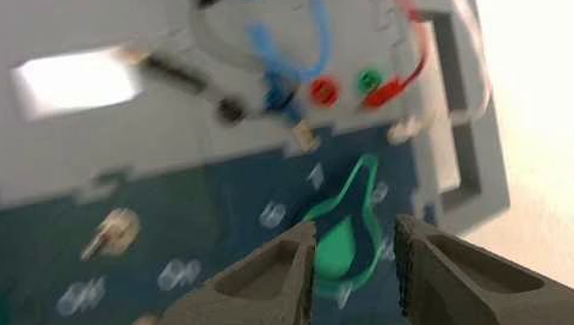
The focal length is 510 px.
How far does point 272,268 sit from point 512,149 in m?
0.294

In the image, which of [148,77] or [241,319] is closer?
[241,319]

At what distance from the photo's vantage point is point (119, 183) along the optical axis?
244 mm

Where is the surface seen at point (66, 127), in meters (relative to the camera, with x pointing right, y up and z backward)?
(-0.101, 0.016, -0.240)

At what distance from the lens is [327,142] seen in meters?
0.249

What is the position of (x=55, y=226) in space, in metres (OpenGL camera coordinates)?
(-0.107, -0.030, -0.244)

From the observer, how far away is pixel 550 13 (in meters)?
0.336

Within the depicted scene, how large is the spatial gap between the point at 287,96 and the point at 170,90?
0.180ft

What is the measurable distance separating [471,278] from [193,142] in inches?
6.84

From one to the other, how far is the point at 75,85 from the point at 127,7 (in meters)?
0.043

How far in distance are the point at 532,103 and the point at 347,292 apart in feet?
0.644

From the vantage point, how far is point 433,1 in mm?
246

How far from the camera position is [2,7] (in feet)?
0.759

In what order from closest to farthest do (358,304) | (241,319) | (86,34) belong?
1. (241,319)
2. (86,34)
3. (358,304)

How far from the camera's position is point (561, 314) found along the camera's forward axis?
3.00 inches

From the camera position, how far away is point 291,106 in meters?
0.245

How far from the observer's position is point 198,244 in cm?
25.0

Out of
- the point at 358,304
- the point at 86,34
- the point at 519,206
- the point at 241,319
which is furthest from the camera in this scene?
the point at 519,206

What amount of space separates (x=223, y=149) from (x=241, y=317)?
16.9cm

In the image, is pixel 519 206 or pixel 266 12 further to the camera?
pixel 519 206

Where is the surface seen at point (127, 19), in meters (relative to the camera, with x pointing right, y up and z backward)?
(-0.073, 0.065, -0.235)

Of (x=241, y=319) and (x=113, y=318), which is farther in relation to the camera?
(x=113, y=318)

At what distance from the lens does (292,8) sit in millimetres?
240
